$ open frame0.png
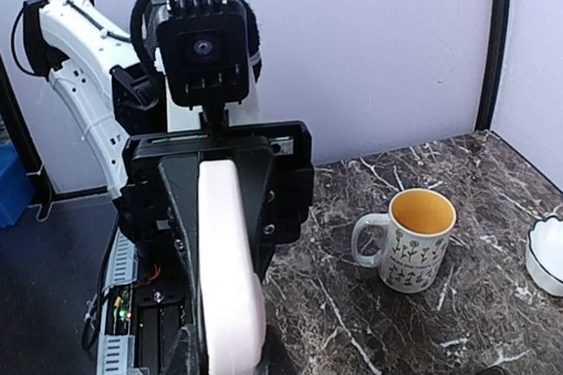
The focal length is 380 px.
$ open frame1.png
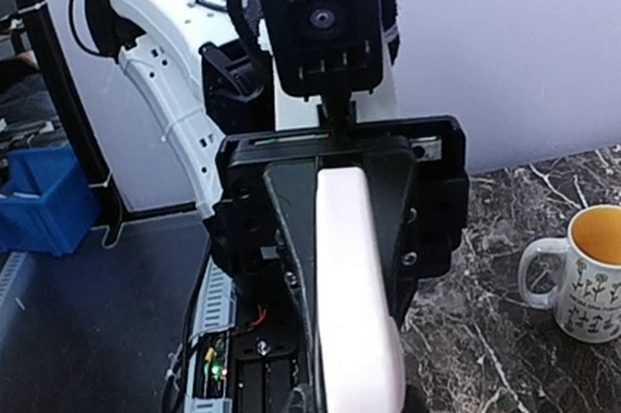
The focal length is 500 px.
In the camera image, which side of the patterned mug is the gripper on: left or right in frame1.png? left
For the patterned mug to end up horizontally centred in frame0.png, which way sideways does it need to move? left
